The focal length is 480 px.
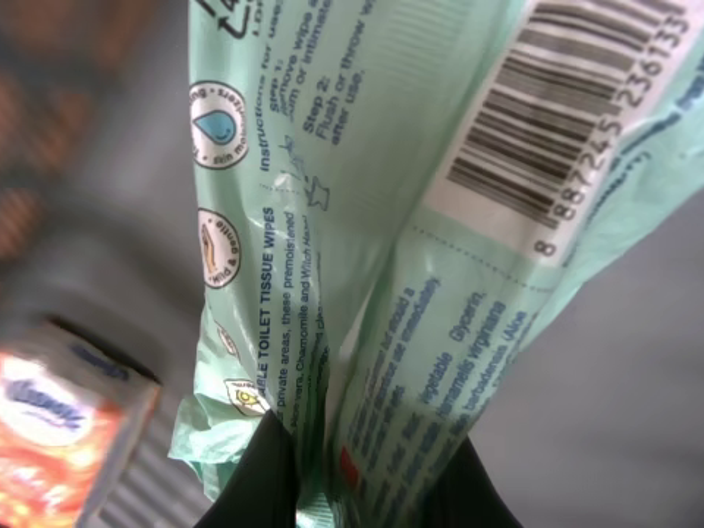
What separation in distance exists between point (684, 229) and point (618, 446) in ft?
0.233

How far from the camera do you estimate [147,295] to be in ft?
0.535

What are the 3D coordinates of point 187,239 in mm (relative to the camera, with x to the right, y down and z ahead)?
(-54, -8, 156)

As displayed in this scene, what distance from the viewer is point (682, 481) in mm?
152

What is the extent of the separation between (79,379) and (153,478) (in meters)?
0.055

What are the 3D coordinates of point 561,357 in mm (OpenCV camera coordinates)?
(64, 29, 148)

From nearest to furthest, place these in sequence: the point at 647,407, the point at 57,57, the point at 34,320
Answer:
the point at 57,57
the point at 647,407
the point at 34,320

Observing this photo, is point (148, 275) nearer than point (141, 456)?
Yes

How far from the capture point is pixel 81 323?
172 millimetres

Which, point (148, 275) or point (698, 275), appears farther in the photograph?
point (148, 275)

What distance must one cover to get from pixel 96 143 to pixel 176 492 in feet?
0.443

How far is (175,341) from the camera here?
167mm

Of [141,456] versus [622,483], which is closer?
[622,483]

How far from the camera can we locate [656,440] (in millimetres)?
150

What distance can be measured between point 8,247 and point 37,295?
0.083 ft

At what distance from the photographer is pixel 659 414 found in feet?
0.485

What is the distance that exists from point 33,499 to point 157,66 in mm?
156

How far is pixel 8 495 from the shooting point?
16.8 centimetres

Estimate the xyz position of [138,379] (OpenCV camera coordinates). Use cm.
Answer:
(-7.9, 4.2, 17.3)

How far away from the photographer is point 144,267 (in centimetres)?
16.0

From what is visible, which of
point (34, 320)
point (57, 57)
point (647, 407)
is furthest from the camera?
point (34, 320)

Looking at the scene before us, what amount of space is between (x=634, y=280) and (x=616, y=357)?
0.024 m

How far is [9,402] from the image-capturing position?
157 mm
